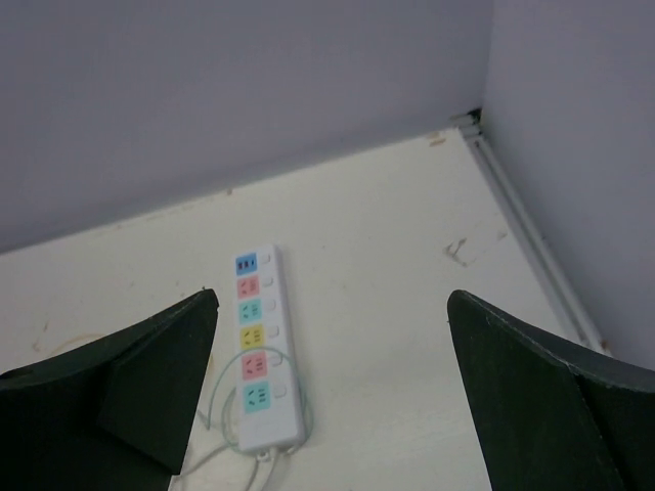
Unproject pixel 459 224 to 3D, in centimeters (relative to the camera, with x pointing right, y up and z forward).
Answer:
(19.2, 4.3, 62.6)

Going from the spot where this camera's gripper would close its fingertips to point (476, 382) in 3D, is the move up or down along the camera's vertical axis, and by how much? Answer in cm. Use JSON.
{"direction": "down", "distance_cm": 2.1}

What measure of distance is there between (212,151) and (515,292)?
0.562 meters

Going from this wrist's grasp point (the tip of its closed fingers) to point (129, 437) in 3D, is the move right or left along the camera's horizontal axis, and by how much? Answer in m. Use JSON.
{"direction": "left", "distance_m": 0.044}

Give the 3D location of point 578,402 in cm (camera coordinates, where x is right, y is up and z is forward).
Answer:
(4.2, -2.6, 6.9)

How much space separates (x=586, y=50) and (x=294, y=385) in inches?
20.39

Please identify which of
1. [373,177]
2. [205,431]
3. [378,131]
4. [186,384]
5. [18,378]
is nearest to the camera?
[18,378]

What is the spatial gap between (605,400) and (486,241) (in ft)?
1.873

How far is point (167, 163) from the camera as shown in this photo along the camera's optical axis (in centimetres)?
74.0

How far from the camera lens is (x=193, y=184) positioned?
79.4 centimetres

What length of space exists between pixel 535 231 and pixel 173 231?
24.40 inches

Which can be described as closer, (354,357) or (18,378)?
(18,378)

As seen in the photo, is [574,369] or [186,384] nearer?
[574,369]

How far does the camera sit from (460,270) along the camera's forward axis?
0.585 m

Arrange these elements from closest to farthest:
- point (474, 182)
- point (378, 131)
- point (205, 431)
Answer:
1. point (205, 431)
2. point (474, 182)
3. point (378, 131)

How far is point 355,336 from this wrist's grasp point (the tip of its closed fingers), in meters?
0.427

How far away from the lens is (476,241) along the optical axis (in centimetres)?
60.4

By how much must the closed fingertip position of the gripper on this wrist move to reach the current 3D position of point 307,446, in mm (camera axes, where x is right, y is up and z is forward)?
(-34, -225, 350)

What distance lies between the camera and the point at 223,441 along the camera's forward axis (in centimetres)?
52.3

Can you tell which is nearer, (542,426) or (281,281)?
(542,426)

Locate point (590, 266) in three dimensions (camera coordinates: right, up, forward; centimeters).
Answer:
(33.8, -1.9, 53.0)

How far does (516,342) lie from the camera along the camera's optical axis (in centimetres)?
9.3

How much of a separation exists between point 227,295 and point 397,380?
0.979 feet

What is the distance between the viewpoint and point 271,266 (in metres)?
0.619

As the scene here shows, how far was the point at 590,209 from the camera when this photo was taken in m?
0.501

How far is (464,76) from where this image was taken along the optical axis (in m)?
0.698

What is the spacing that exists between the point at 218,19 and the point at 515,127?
47.9 centimetres
